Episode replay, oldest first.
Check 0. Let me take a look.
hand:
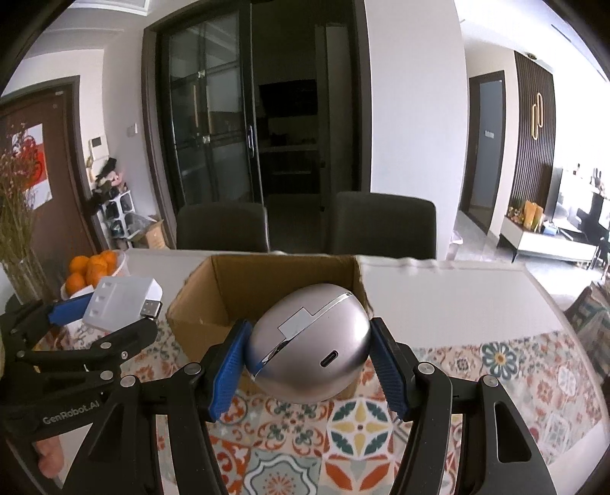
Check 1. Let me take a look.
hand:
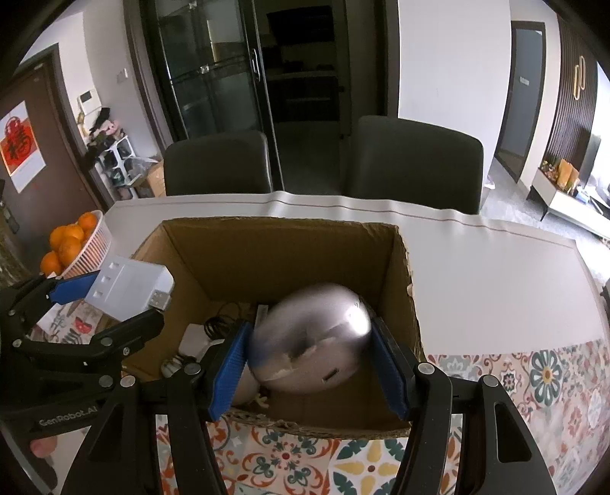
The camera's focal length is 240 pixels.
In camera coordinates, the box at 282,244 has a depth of 0.20 m.
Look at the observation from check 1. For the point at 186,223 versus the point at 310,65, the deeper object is the point at 310,65.
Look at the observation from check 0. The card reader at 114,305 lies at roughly 0.13 m from the camera.
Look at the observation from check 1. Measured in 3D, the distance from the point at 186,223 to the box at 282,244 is 0.10 m.
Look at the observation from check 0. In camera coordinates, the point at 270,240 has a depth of 2.26 m.
